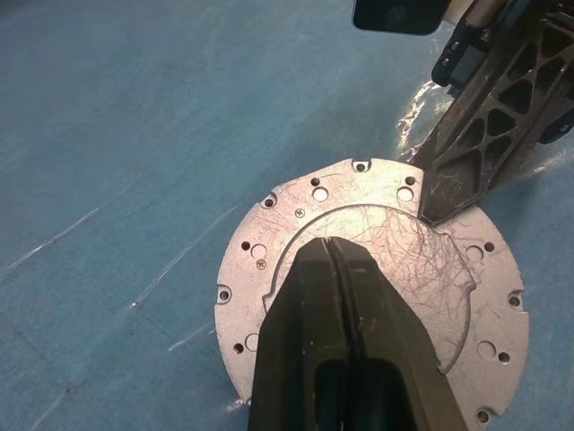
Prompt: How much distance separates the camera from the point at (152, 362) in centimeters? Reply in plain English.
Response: The depth at the point at (152, 362) is 13.7 centimetres.

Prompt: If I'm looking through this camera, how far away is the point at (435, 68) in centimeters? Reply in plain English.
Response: The distance from the camera to the point at (435, 68) comes out to 14.0 centimetres.

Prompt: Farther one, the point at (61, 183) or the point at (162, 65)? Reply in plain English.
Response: From the camera's viewpoint, the farther of the point at (61, 183) and the point at (162, 65) is the point at (162, 65).

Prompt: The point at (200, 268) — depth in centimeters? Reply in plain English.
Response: The photo places the point at (200, 268) at a depth of 15.8 centimetres.

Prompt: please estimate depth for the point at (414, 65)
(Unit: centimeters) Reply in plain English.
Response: The distance between the lens and the point at (414, 65) is 23.2 centimetres.

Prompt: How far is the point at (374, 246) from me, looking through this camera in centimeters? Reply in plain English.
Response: Seen from the camera, the point at (374, 246) lies at a depth of 10.6 centimetres.

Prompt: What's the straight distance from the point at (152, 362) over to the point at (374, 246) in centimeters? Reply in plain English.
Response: The distance separating the point at (152, 362) and the point at (374, 246) is roughly 9.7 centimetres.

